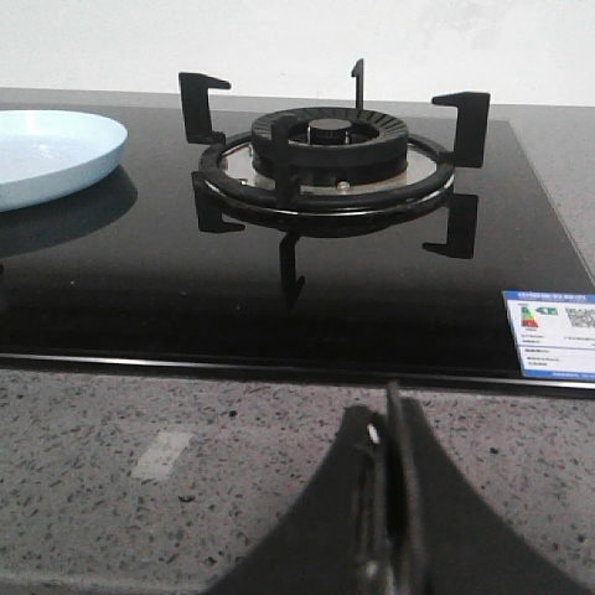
Under 8 cm from my fingertips to the blue-and-white label? (yes/no)

no

